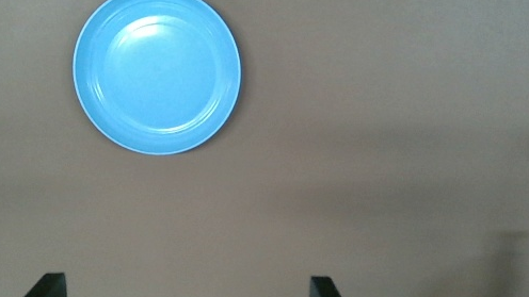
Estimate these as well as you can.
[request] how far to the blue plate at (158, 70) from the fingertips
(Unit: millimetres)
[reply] I estimate 375 millimetres.
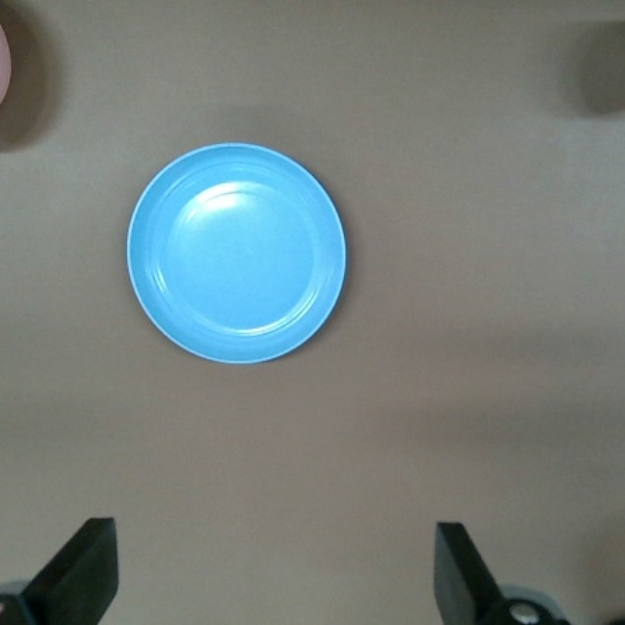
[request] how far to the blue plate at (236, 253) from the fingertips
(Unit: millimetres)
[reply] I estimate 377 millimetres.
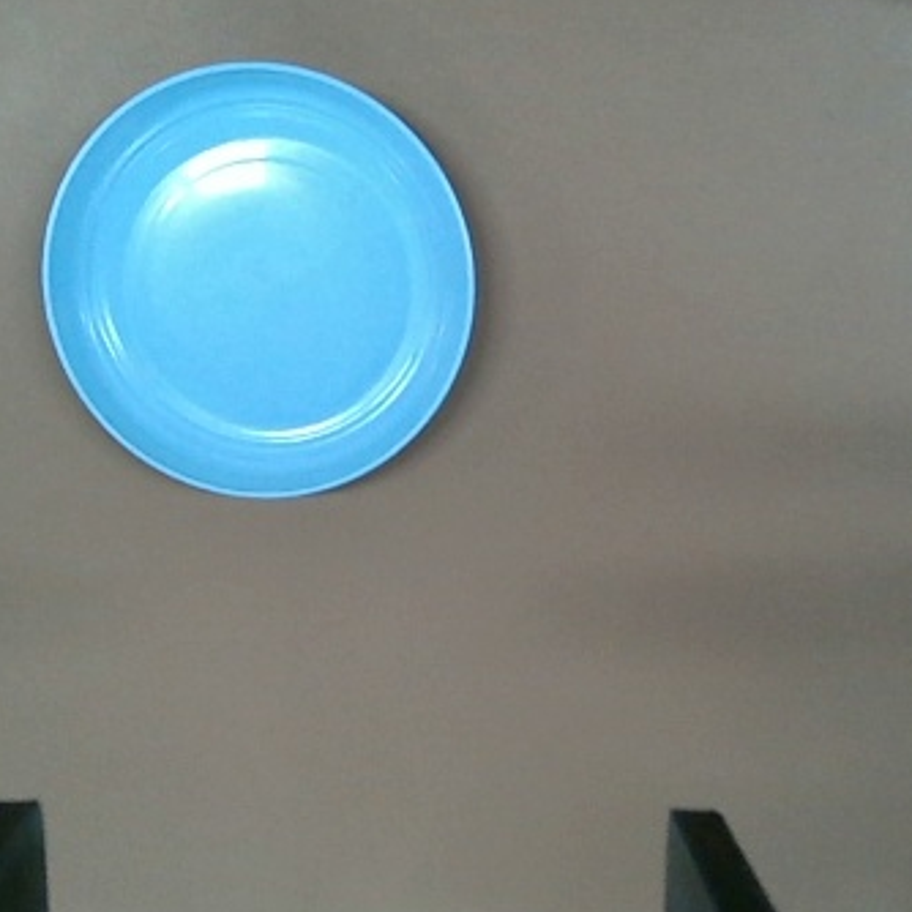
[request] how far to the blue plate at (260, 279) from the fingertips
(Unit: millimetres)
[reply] I estimate 373 millimetres.
